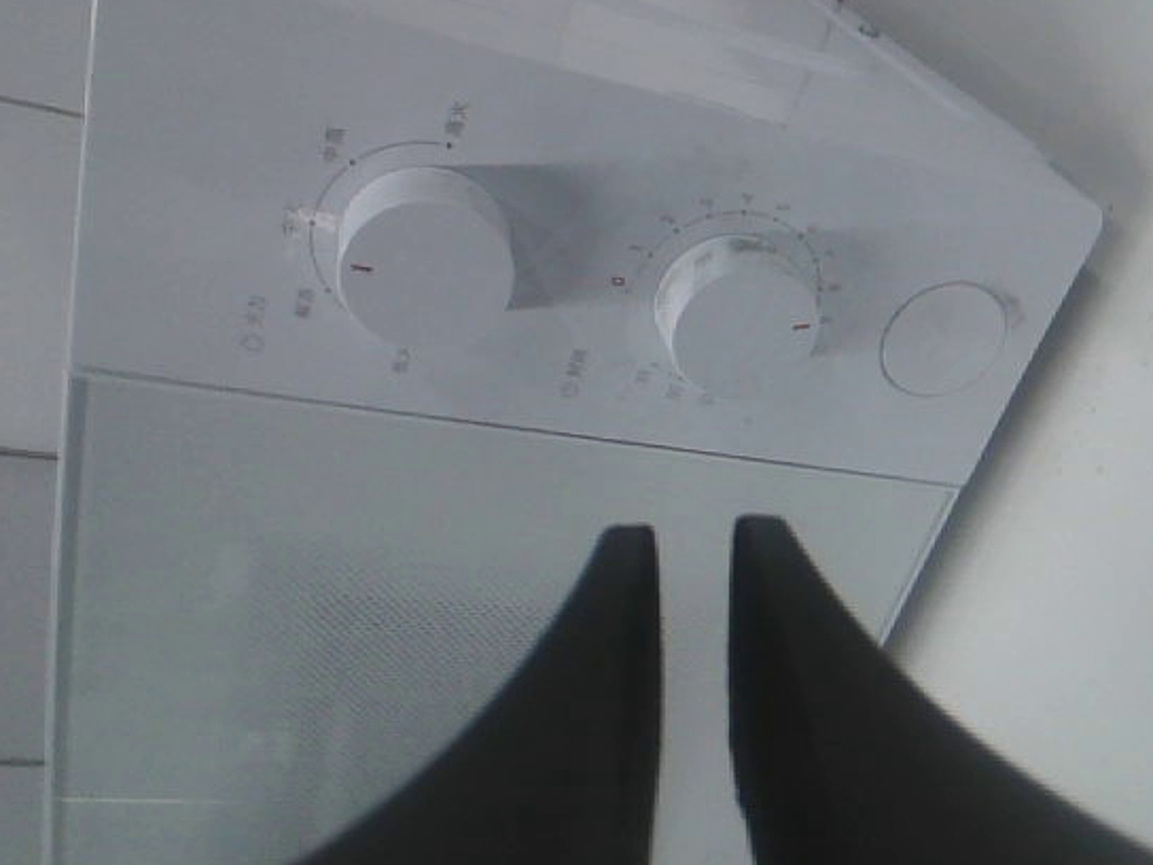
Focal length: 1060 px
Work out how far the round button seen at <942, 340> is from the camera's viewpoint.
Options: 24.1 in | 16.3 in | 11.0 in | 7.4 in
11.0 in
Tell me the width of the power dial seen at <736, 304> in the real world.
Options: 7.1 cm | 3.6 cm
3.6 cm
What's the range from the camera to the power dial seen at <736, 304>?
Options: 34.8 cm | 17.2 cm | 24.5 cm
24.5 cm
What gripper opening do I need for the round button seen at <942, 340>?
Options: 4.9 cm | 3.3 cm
3.3 cm
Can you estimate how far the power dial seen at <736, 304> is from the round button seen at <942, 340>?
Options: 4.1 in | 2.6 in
2.6 in
